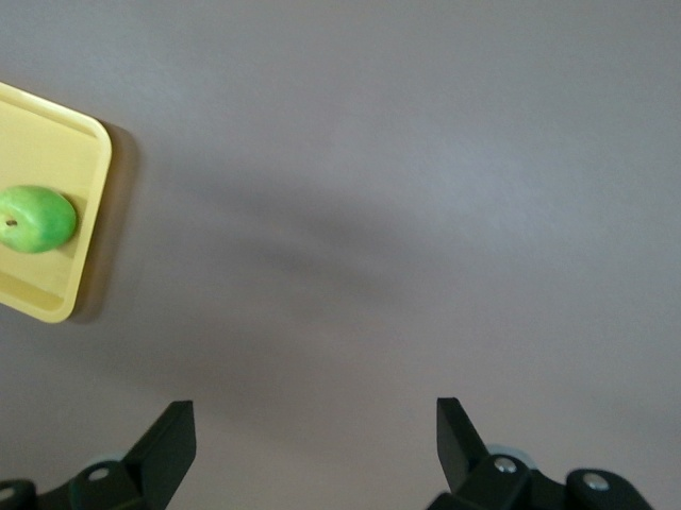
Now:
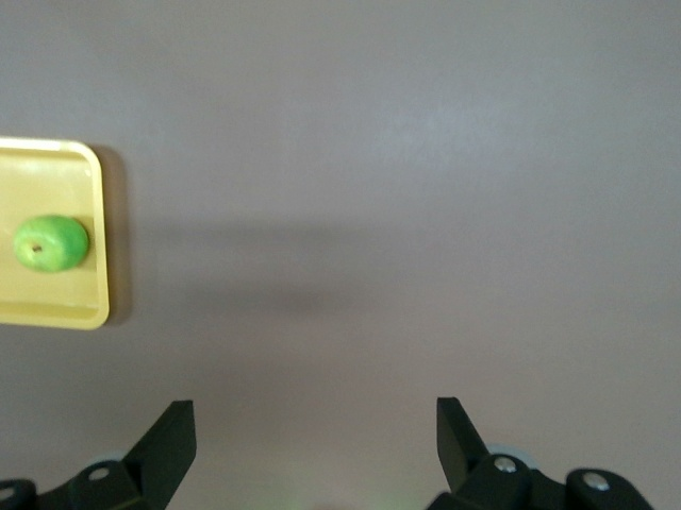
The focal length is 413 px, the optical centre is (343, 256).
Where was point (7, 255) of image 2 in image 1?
out of view
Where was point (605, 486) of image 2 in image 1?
on the gripper
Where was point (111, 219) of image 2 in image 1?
[108, 207]
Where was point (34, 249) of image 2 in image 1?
[8, 222]
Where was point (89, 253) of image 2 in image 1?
[73, 239]
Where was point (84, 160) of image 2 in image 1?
[96, 138]
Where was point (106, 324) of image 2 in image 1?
[70, 320]
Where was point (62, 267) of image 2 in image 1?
[34, 250]
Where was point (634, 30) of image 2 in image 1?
out of view
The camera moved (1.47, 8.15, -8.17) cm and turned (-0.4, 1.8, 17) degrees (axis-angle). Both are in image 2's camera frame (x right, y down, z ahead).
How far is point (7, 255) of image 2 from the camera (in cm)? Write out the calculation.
Same point in image 1: out of view, so can't triangulate
Depth by eye ~ 60.8 cm
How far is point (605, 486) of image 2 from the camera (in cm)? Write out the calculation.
Same point in image 1: it moves with the camera, so can't triangulate
Depth by eye ~ 9.3 cm
